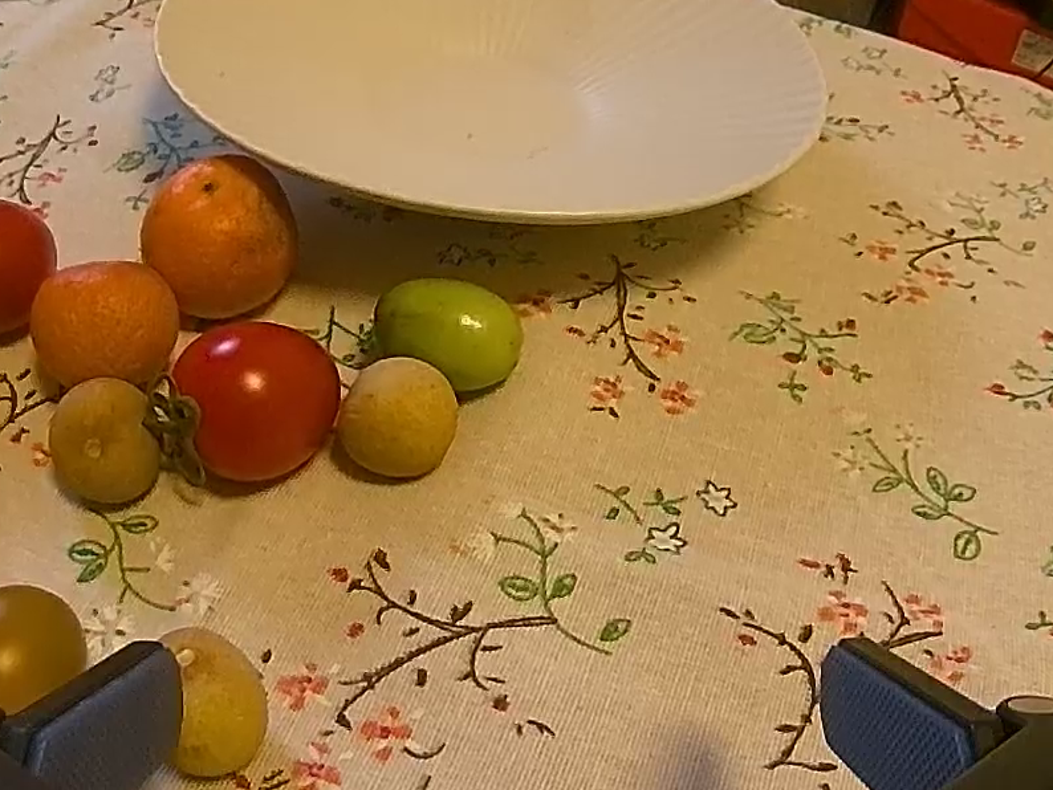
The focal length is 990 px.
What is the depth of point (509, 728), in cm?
18.4
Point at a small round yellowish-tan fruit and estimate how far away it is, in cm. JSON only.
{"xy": [401, 406], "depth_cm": 21.2}
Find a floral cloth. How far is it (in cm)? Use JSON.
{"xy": [1005, 394], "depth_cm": 25.4}
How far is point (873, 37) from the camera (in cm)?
39.5
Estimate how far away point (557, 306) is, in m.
0.261
